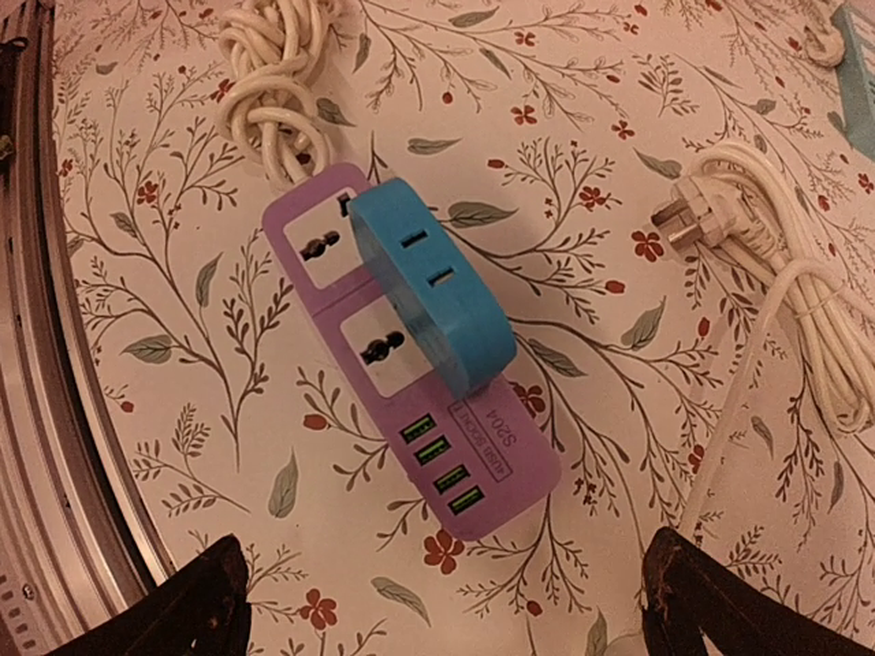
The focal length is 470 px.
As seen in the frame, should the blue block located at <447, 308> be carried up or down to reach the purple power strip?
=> down
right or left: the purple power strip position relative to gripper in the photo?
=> right
